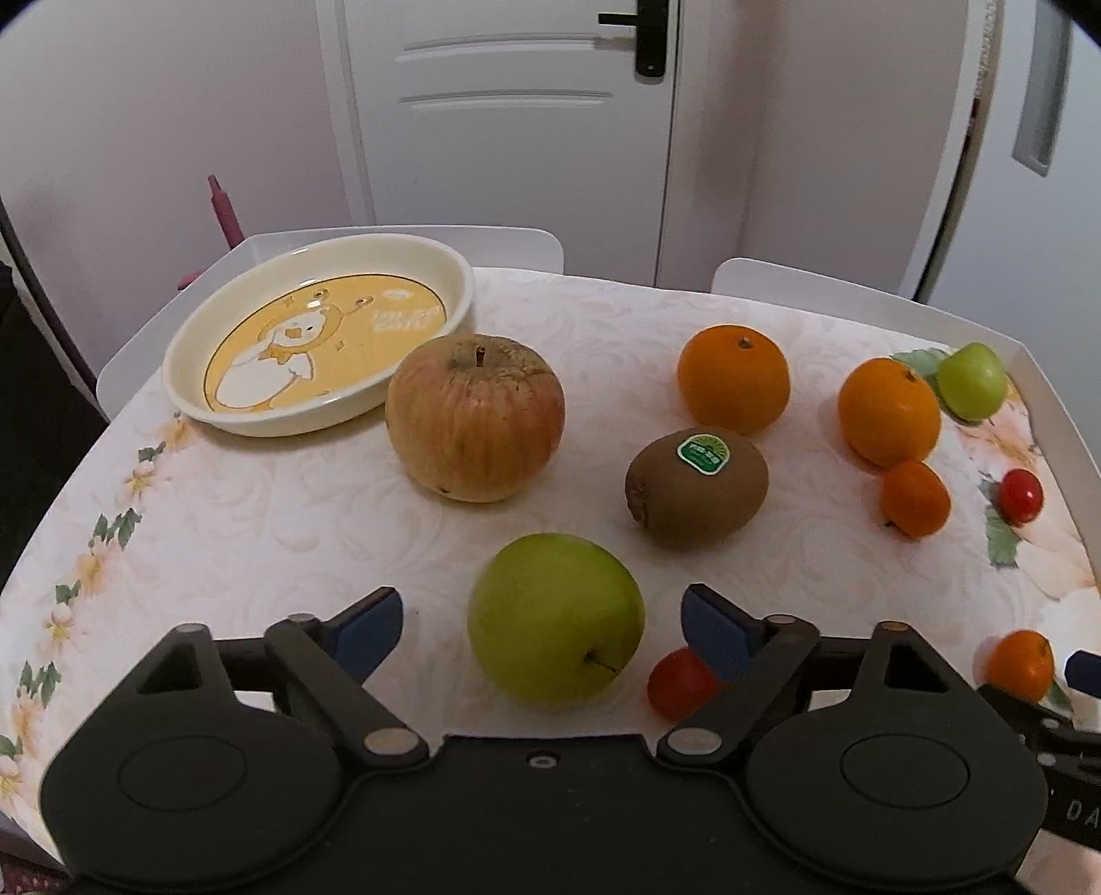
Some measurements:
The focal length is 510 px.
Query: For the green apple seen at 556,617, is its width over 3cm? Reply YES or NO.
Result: YES
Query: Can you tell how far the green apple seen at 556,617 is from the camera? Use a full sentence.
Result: The green apple seen at 556,617 sits 0.138m from the camera.
